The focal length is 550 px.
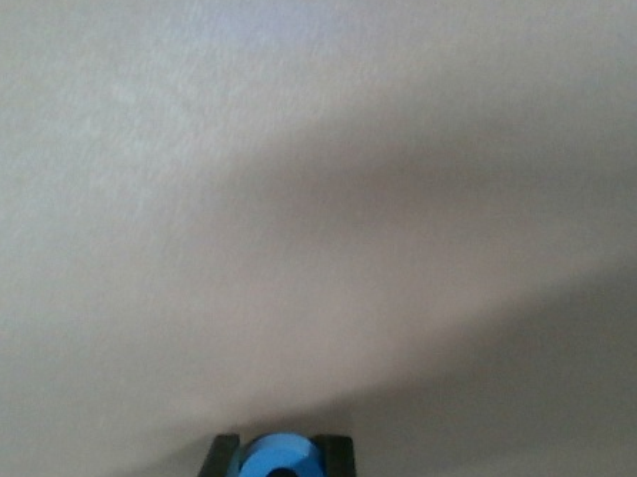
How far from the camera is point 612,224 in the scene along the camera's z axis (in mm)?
144

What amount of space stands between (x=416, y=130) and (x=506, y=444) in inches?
3.67

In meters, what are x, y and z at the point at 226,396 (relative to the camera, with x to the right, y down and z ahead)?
(-0.027, 0.046, 0.159)

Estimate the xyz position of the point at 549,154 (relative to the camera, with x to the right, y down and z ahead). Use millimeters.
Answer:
(59, -21, 142)

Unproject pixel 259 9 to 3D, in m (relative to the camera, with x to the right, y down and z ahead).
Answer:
(-0.015, -0.057, 0.141)

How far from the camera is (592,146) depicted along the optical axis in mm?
141

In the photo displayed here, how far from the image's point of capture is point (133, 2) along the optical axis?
14.3cm

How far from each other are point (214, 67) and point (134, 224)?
0.047m

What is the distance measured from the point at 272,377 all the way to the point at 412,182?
0.222 feet

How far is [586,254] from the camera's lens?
146 mm

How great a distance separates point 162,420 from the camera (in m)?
0.162

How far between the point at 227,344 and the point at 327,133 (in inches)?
2.56

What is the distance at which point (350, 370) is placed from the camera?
6.12 inches

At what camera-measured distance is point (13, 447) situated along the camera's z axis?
16.6 centimetres

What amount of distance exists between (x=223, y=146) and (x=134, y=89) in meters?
0.027

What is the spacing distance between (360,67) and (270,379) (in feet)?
0.290

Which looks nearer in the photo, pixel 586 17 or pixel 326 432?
pixel 586 17

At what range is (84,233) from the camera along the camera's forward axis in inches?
6.06

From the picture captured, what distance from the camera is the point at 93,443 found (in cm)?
16.5
